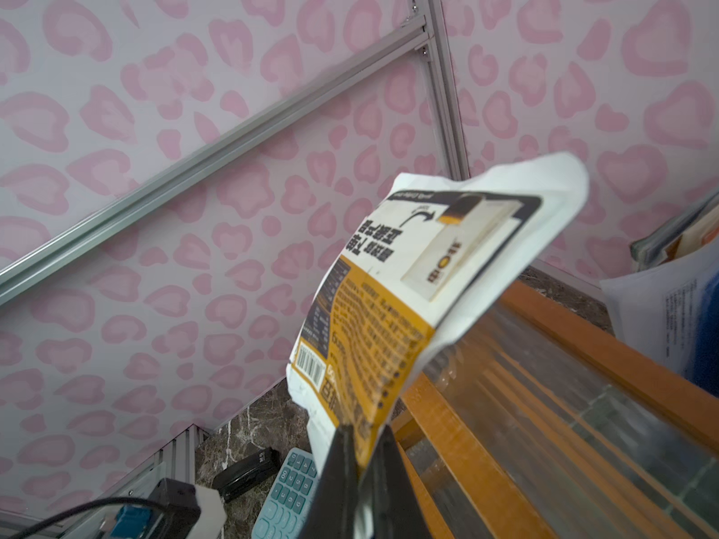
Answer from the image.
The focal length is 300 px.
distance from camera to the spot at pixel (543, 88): 41 centimeters
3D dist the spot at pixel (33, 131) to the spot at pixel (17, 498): 59 centimeters
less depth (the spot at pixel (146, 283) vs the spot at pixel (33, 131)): The spot at pixel (33, 131)
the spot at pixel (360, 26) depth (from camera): 46 centimeters
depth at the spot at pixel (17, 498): 53 centimeters
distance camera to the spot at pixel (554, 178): 9 centimeters
